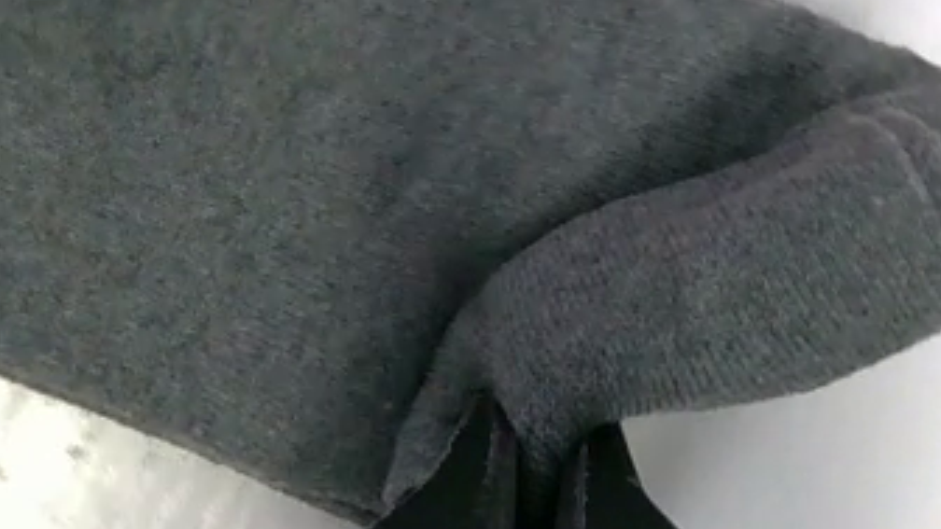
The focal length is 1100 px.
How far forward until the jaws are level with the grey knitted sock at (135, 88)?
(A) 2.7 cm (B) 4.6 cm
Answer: A
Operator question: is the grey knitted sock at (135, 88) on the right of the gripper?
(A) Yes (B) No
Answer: B
